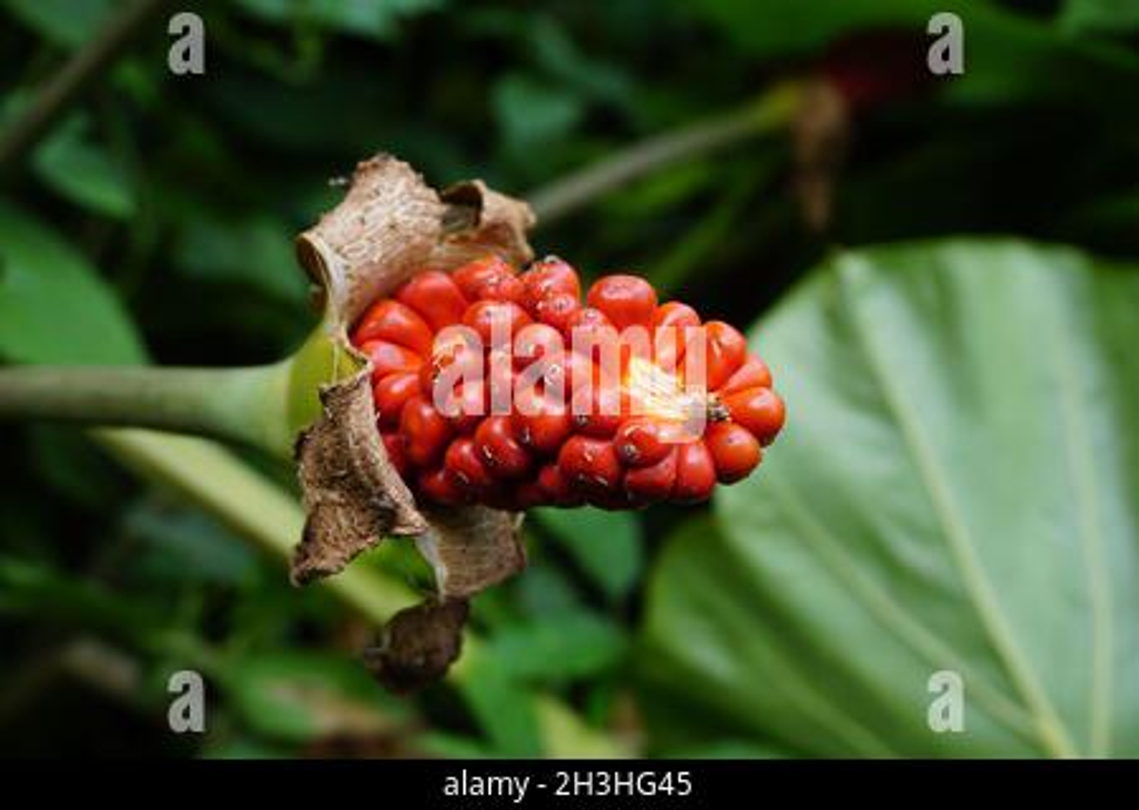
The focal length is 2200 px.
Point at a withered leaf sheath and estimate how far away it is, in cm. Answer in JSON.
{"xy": [348, 434], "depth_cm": 42.1}
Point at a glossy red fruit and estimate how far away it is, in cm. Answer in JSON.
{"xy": [560, 393], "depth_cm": 40.1}
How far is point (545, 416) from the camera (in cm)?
40.0
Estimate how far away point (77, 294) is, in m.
0.59
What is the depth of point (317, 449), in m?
0.43
